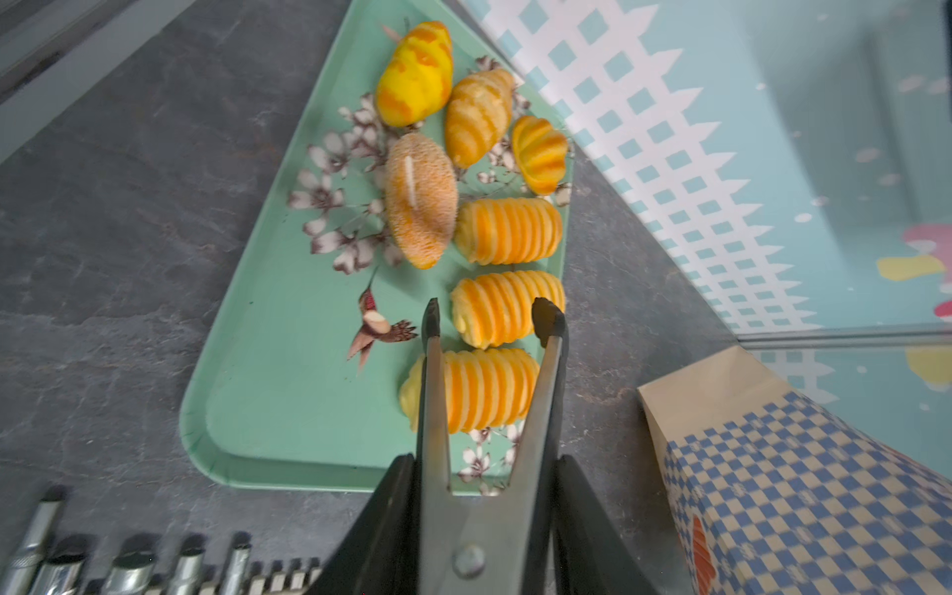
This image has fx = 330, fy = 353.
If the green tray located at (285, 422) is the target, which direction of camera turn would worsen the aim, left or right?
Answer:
right
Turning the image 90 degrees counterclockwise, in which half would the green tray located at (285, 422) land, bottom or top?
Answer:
bottom
